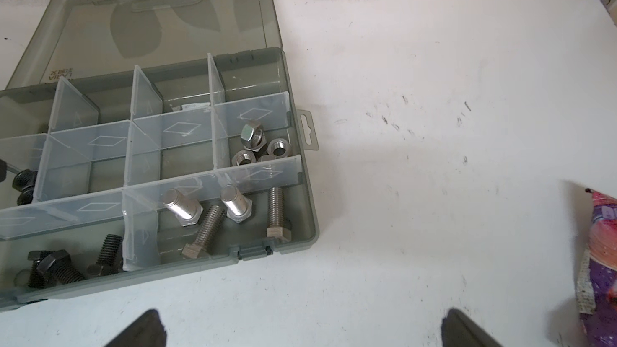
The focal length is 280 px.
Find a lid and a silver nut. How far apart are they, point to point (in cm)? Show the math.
Lid: pixel (149, 22), depth: about 39.8 cm
Silver nut: pixel (252, 135), depth: about 27.8 cm
Gap in the image plane: about 23.3 cm
Depth gap = 39.8 - 27.8 = 12.0 cm
Distance = sqrt(gap in the image plane^2 + depth gap^2) = sqrt(23.3^2 + 12.0^2) = 26.2 cm
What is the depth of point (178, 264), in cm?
21.5
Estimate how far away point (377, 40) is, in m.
0.37
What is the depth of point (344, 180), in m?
0.29
